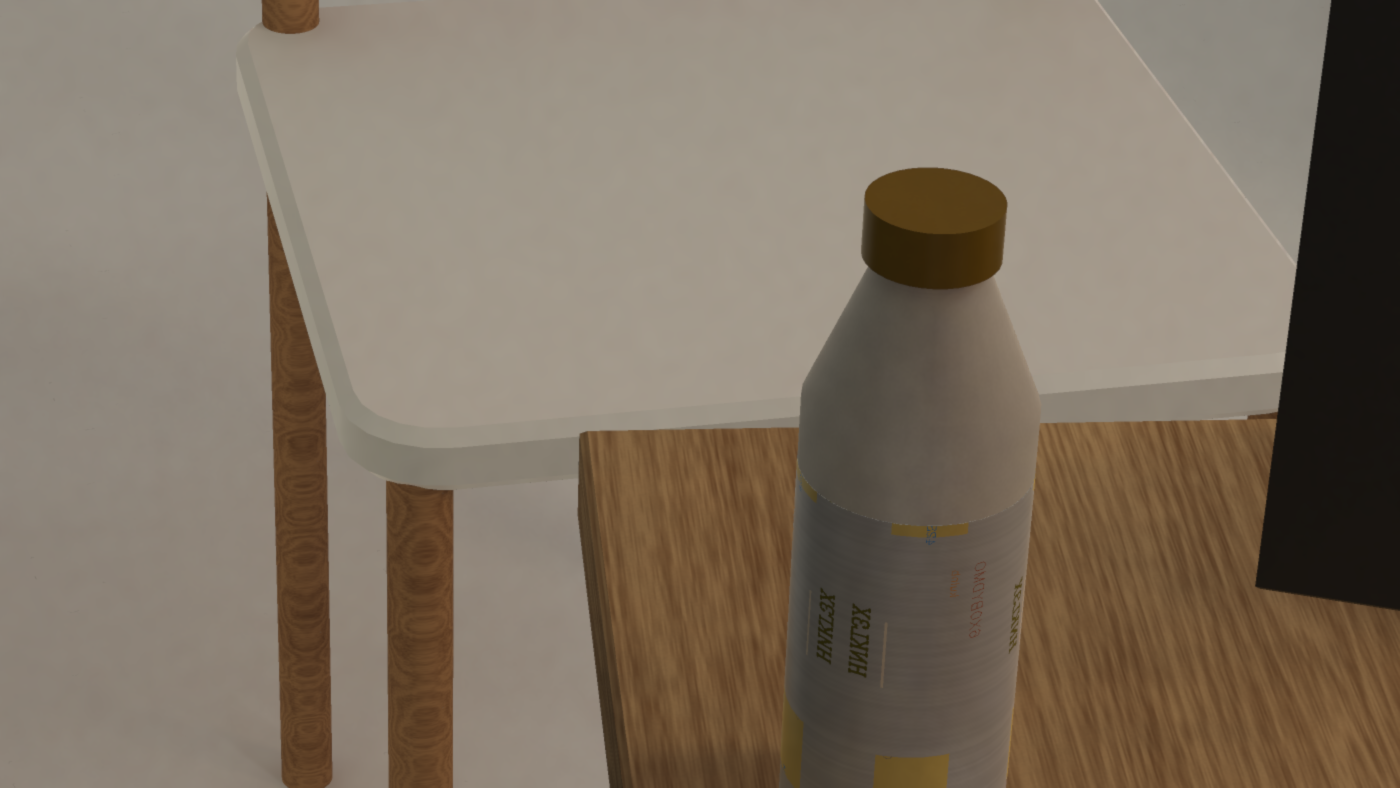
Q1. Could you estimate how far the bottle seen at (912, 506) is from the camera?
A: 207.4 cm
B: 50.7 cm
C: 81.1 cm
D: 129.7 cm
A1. C: 81.1 cm

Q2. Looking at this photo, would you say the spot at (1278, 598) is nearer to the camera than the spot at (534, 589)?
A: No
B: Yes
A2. B: Yes

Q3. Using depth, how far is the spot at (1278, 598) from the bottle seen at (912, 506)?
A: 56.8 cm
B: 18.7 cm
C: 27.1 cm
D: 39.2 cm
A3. B: 18.7 cm

